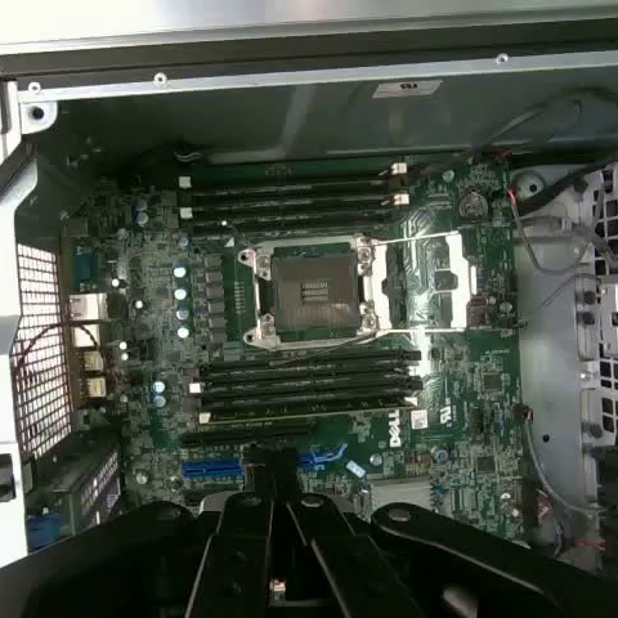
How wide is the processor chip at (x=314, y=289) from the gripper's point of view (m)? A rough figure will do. around 0.06 meters
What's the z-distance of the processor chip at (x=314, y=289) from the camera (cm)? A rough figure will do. around 35 centimeters
